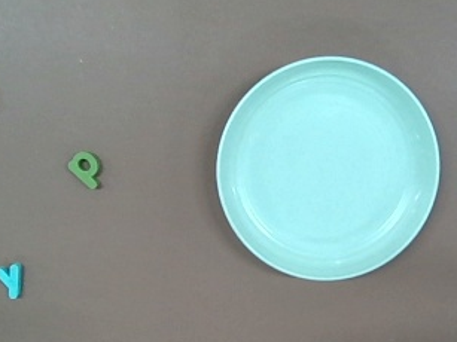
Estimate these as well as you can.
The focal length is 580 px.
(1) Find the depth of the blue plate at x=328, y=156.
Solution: 52.8 centimetres, roughly.
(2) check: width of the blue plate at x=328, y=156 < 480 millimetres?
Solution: Yes
